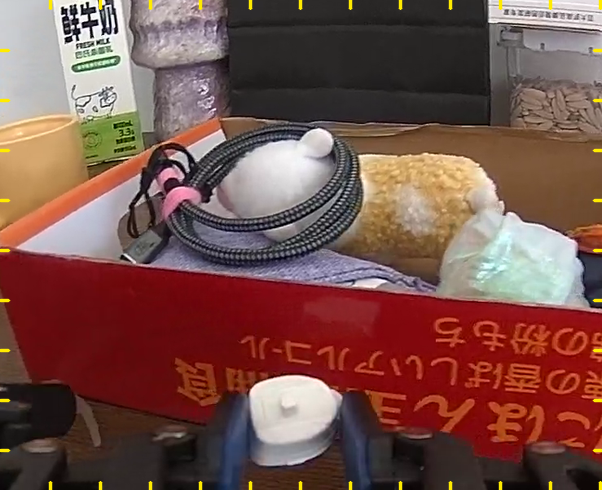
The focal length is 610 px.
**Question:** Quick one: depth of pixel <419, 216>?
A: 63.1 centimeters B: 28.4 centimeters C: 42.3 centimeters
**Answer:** B

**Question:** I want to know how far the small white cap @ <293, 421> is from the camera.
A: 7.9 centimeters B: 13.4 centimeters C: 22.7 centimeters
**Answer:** B

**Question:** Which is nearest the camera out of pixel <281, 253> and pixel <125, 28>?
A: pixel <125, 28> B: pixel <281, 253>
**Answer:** B

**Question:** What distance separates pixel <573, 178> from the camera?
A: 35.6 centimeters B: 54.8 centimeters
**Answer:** A

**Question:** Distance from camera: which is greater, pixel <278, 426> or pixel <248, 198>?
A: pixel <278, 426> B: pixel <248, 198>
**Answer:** B

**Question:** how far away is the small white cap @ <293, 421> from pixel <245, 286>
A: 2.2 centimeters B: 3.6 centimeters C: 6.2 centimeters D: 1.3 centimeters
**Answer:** C

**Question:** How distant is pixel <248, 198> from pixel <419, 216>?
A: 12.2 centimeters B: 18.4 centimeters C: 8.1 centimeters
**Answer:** C

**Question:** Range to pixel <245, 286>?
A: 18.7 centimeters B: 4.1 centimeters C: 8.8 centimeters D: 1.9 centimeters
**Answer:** A

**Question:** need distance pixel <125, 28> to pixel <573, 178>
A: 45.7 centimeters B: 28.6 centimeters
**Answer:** A

